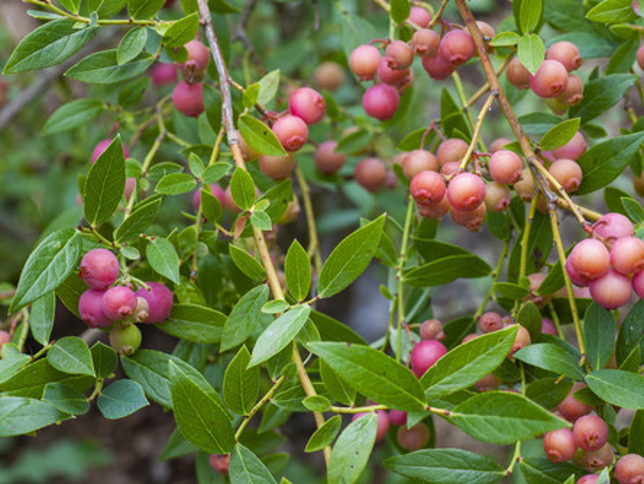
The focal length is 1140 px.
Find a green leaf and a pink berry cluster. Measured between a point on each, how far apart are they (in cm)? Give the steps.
Green leaf: pixel (372, 374), depth ≈ 30.5 cm
Pink berry cluster: pixel (618, 265), depth ≈ 32.2 cm
Difference across the image ≈ 7.5 cm
Depth difference = 32.2 - 30.5 = 1.7 cm
Distance = sqrt(difference across the image^2 + depth difference^2) = sqrt(7.5^2 + 1.7^2) = 7.7 cm
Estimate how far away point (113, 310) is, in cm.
32.8
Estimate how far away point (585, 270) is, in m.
0.32
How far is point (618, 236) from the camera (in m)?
0.33
